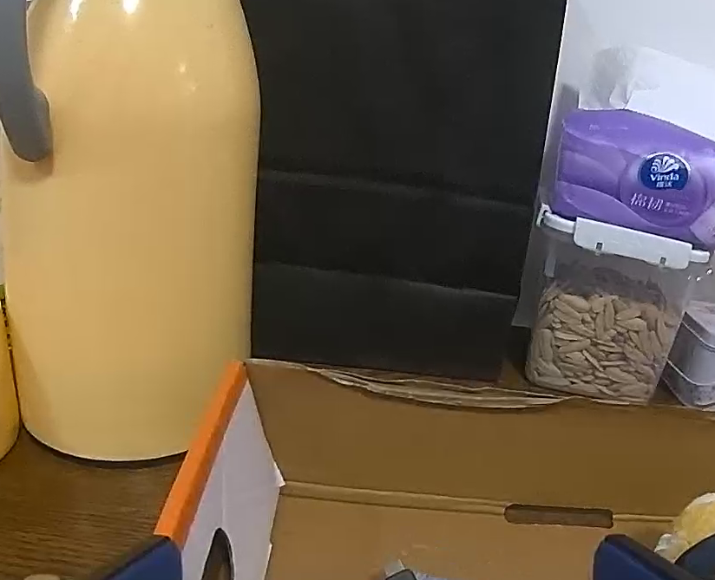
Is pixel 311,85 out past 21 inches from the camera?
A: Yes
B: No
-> B
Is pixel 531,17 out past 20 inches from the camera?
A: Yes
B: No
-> B
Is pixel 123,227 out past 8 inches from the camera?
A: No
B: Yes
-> B
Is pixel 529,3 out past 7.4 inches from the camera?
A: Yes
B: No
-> A
